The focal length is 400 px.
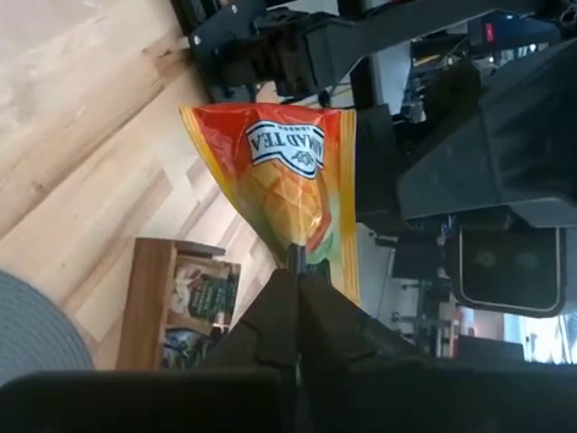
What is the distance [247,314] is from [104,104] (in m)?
0.341

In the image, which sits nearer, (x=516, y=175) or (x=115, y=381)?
(x=115, y=381)

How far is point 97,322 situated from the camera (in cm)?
34.5

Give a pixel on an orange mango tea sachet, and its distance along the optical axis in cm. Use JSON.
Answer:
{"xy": [282, 170], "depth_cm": 11.4}

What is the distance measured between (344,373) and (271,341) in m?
0.012

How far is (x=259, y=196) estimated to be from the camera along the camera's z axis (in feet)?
0.371

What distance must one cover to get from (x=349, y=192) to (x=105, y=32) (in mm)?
330

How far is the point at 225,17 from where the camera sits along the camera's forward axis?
0.481 meters

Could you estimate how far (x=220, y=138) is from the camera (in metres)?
0.118

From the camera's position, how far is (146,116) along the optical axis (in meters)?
0.399

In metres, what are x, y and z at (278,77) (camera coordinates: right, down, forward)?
(-0.013, -0.164, 0.469)

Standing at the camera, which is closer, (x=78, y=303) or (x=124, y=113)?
(x=78, y=303)

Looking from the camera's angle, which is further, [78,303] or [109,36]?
[109,36]

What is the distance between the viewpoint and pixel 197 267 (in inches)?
14.91

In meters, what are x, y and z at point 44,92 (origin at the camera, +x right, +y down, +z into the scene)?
(-0.192, -0.098, 0.295)

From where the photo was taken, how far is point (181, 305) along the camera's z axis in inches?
14.55

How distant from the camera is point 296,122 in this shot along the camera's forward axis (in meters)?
0.122
